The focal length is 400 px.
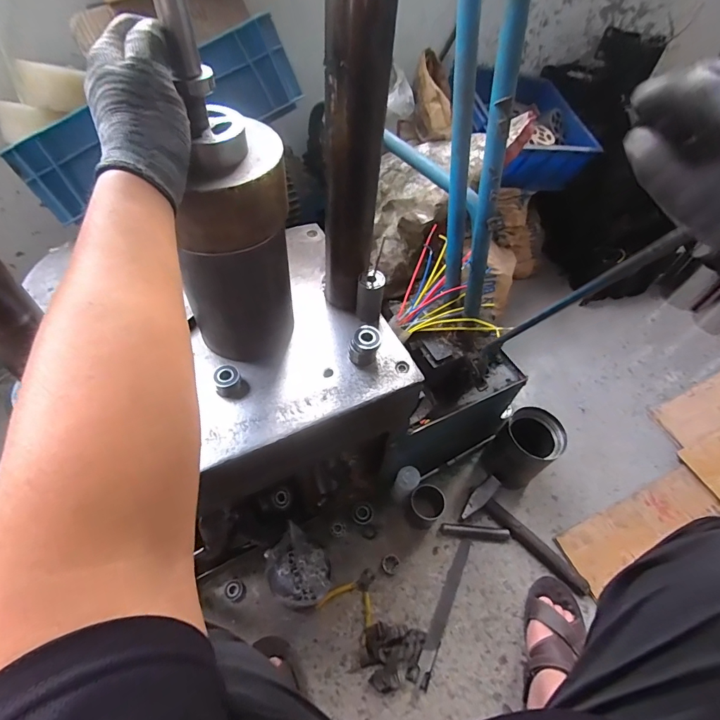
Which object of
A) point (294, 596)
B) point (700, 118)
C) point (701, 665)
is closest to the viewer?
point (700, 118)

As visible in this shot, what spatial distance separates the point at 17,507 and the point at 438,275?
25.02 inches

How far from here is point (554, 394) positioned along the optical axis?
42.98 inches

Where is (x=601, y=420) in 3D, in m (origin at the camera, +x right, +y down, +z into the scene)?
(0.635, 0.159, 1.064)

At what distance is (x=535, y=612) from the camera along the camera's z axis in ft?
2.478

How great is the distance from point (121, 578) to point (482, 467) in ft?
2.959

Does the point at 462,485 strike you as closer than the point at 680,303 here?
Yes

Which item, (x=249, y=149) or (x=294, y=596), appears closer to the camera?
(x=249, y=149)

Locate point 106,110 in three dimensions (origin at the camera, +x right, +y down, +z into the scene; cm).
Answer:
(-18.1, -17.9, 28.9)

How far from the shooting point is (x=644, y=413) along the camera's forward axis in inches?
42.07

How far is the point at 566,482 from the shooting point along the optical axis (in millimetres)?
947

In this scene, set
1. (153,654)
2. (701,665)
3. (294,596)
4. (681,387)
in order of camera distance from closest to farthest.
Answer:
(153,654) → (701,665) → (294,596) → (681,387)

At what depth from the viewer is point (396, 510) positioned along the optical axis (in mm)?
874

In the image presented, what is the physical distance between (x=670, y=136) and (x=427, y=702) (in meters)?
0.857

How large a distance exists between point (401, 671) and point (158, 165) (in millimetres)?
825

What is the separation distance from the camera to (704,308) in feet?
4.122

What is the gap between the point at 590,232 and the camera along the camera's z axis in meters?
1.192

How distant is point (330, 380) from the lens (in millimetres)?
550

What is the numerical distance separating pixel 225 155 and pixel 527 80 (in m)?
1.170

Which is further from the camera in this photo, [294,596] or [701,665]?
[294,596]

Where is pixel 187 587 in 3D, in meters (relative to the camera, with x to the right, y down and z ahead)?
(-0.087, 0.114, 0.203)

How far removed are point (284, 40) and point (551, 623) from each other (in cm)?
115.7

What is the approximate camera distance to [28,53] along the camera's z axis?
2.108 feet
